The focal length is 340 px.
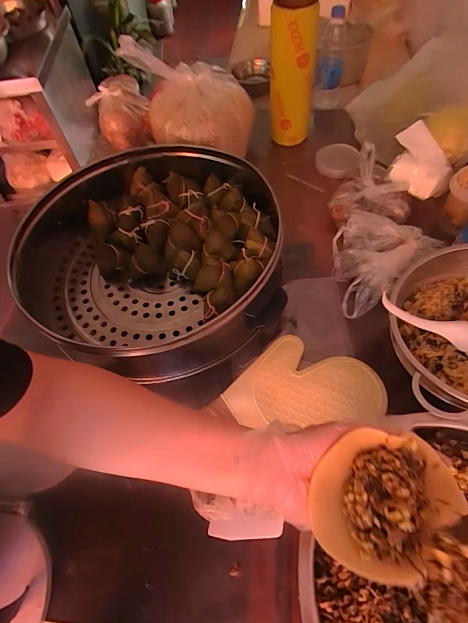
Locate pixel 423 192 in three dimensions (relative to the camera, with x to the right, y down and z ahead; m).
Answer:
(0.356, -0.223, 0.642)

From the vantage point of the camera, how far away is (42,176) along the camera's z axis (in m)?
1.926

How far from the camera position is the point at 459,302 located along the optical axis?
496mm

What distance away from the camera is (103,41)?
7.092ft

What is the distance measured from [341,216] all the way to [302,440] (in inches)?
19.40

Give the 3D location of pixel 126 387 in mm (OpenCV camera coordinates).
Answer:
(-103, 74, 331)

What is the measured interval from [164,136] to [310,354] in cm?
55.6

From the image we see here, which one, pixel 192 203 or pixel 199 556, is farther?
pixel 192 203

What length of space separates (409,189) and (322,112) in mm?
415

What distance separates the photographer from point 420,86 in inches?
28.00

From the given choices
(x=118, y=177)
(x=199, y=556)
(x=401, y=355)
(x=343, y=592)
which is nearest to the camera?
(x=343, y=592)

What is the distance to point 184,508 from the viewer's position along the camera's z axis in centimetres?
46.1

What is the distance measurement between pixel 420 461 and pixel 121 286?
55.3cm

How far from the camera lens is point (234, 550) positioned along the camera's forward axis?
42.8 centimetres

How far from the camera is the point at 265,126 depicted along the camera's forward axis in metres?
0.906

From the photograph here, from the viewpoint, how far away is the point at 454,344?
1.538ft

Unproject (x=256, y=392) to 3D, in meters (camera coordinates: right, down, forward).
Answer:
(0.033, 0.123, 0.515)

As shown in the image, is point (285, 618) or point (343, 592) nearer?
point (343, 592)

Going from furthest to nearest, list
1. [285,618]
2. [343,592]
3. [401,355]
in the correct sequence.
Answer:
1. [401,355]
2. [285,618]
3. [343,592]

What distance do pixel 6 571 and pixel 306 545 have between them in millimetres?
360

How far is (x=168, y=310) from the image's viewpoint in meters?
0.624

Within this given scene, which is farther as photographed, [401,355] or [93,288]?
[93,288]

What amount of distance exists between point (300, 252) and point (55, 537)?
2.004 feet
